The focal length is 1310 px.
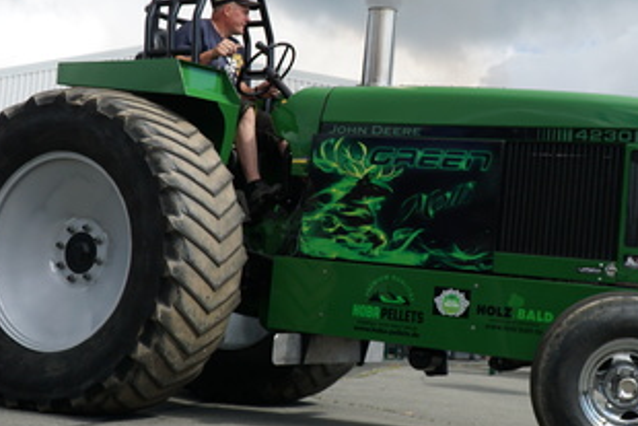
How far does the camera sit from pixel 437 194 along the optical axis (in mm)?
7048

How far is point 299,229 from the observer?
24.2 feet

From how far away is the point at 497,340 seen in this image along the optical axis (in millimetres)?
6681

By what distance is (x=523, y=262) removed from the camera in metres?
6.80

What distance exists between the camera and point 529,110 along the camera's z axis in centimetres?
694

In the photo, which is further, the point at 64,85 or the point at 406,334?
the point at 64,85

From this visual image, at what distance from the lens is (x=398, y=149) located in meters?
7.19

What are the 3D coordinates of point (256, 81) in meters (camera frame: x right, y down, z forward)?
(-0.38, -0.80, 7.94)

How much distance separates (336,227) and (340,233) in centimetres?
4

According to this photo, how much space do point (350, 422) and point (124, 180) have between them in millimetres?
2130

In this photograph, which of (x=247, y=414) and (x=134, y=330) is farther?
(x=247, y=414)

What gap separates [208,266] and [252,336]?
3.89 ft

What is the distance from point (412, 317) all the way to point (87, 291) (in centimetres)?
182

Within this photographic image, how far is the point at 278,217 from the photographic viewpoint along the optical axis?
24.8 ft

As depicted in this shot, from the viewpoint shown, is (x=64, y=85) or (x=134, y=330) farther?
(x=64, y=85)

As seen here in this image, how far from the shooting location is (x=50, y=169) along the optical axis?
7.56 meters

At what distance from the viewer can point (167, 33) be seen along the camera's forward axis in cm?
775

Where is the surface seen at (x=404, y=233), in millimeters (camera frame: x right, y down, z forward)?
(461, 111, 7082)

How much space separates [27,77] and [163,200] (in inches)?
1107

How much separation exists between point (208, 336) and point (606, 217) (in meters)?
2.12

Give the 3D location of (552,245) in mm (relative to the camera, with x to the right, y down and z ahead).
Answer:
(1213, 172, 6775)
